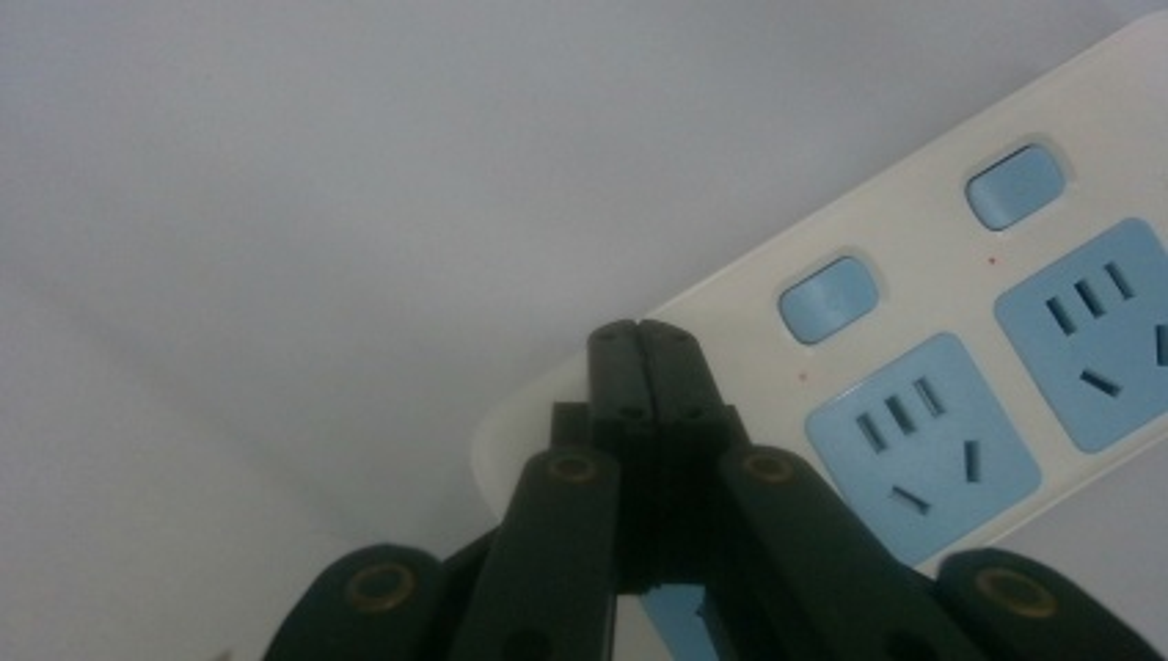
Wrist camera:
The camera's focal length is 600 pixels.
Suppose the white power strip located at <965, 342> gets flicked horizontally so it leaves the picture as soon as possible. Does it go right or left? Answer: right
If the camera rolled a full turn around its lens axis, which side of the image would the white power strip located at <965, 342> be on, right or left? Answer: right
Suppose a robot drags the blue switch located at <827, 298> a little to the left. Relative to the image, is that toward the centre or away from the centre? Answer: toward the centre
